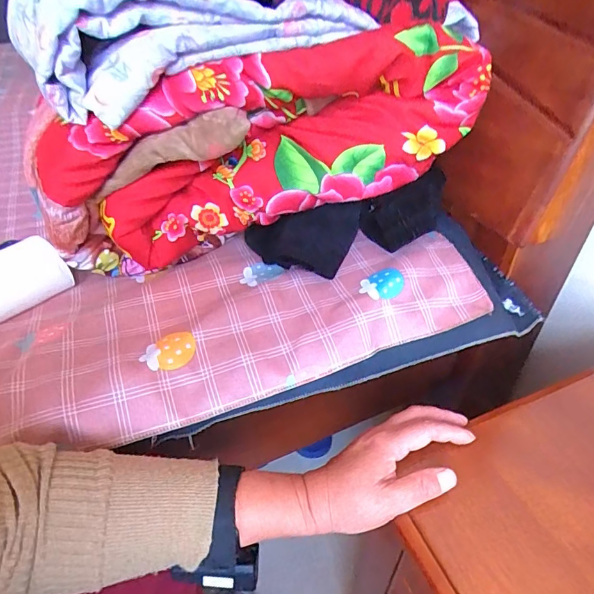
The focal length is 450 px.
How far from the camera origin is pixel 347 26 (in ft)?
1.480

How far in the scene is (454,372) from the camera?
25.46 inches

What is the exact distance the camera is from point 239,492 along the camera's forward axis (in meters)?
0.328

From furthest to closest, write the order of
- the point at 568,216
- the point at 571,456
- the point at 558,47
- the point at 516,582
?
the point at 568,216 > the point at 558,47 > the point at 571,456 > the point at 516,582

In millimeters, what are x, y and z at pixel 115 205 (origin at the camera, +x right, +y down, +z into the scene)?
(-179, -90, 443)

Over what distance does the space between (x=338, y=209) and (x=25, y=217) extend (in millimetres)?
452

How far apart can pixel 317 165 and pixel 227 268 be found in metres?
0.147

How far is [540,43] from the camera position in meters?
0.434

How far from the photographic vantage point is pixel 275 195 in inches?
17.59

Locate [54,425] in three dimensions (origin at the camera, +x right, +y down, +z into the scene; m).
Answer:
(-0.193, 0.103, 0.359)

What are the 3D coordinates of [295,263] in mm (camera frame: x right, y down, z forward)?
(-2, -36, 486)

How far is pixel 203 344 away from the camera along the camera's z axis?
41.7cm

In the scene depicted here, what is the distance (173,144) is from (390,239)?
242 millimetres

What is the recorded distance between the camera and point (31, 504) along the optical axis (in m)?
0.291

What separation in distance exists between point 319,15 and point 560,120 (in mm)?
250

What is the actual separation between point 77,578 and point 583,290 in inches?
25.40

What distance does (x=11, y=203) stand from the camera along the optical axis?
0.676 meters

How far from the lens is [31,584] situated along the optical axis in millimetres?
292

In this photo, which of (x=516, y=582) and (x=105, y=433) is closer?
(x=516, y=582)

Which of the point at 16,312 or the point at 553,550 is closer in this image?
the point at 553,550

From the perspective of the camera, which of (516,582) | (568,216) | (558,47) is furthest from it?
(568,216)

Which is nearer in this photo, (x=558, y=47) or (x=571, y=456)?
(x=571, y=456)

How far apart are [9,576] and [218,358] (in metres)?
0.208
